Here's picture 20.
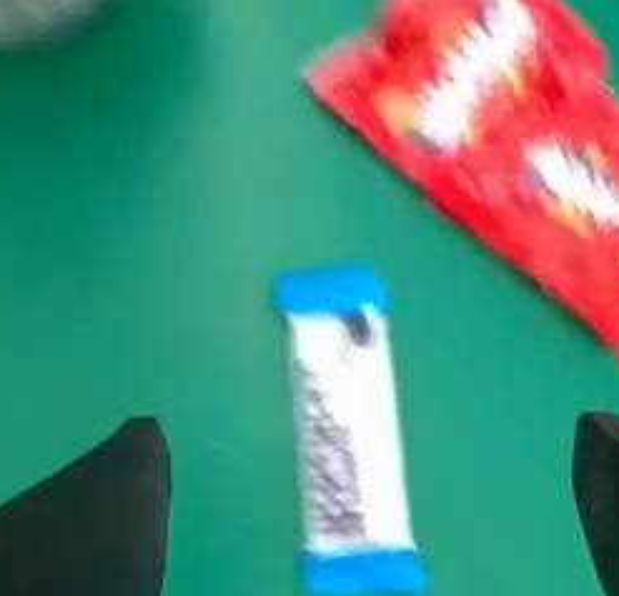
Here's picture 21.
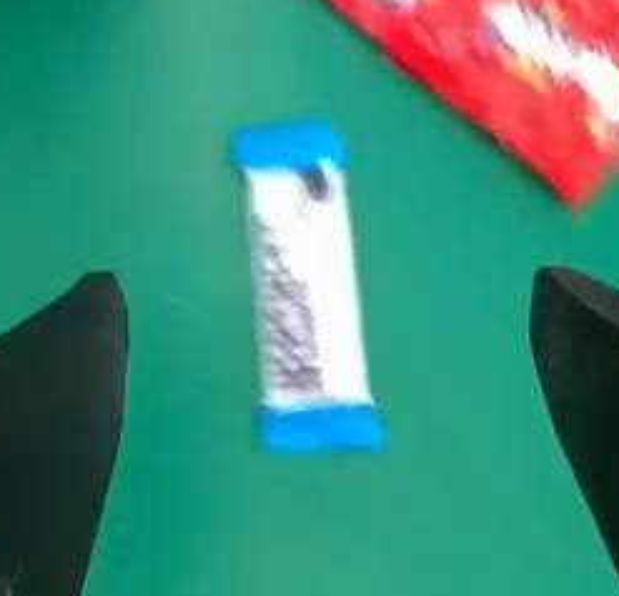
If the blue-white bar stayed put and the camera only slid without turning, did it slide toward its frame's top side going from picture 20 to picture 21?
no
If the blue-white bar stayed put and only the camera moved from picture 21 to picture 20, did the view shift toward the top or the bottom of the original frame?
the top
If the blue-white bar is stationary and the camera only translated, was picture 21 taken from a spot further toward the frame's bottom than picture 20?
yes
